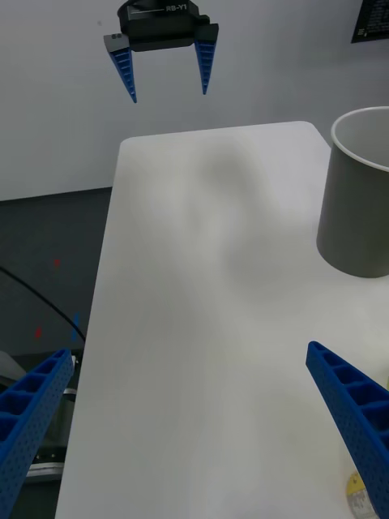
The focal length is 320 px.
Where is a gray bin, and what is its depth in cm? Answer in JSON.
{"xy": [356, 195], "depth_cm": 46.4}
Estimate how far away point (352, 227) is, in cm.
50.8
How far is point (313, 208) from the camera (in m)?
0.718
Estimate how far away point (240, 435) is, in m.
0.413
